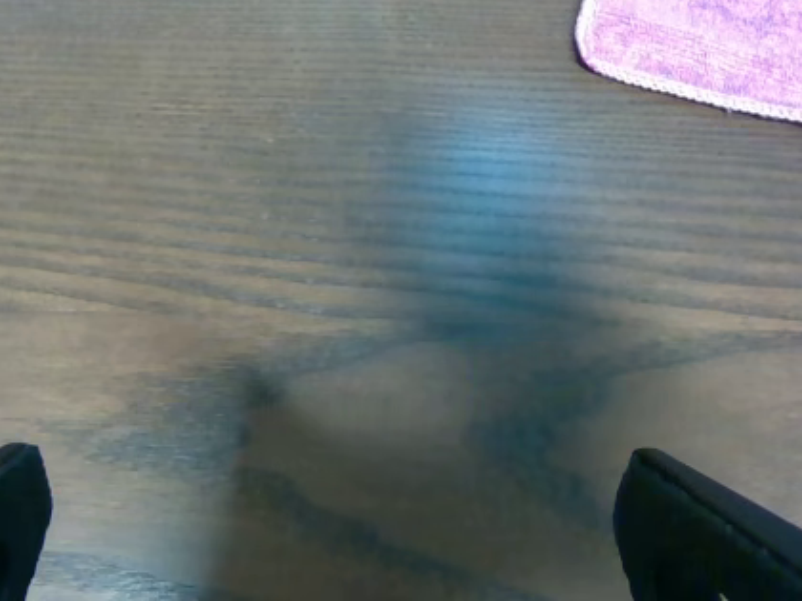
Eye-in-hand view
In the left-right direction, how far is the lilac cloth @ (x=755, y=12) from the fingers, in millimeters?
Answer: 159 to the right
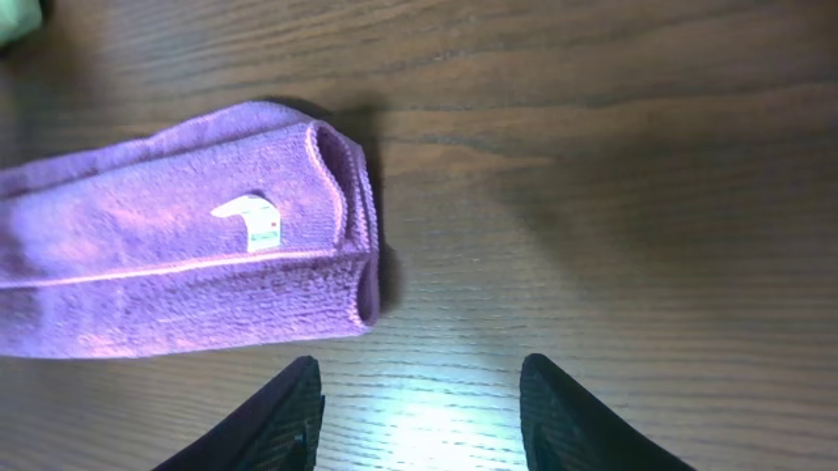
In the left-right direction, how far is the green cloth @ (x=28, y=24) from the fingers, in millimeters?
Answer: 272 to the left
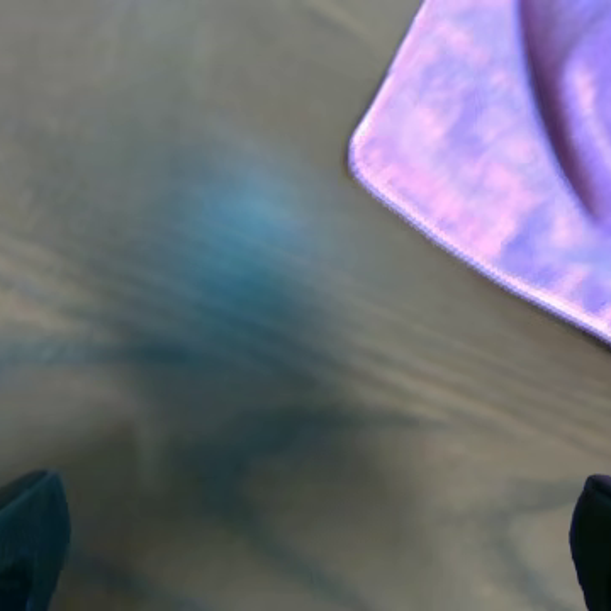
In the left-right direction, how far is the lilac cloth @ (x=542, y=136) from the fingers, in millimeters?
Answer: 128 to the right
